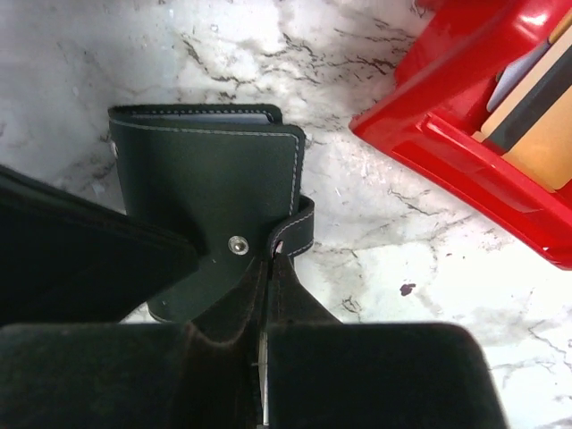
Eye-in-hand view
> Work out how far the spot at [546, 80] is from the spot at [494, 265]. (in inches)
3.9 in
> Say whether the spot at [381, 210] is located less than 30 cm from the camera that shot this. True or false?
True
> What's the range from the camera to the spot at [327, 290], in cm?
19.9 cm
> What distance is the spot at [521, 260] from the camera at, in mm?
192 mm
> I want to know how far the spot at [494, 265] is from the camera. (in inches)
7.6 in
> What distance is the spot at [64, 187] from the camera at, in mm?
166 mm
